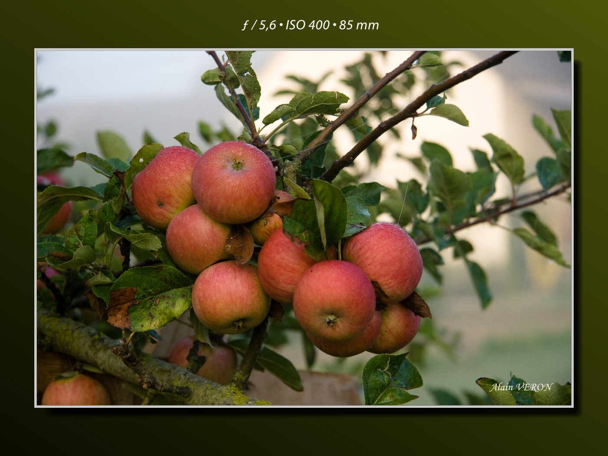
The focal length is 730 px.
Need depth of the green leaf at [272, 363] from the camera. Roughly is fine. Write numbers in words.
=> twenty-nine inches
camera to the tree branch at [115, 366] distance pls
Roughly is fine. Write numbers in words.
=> twenty-eight inches
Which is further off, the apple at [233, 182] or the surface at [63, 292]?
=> the surface at [63, 292]
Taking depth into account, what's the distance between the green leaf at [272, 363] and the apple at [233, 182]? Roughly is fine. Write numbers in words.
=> ten inches
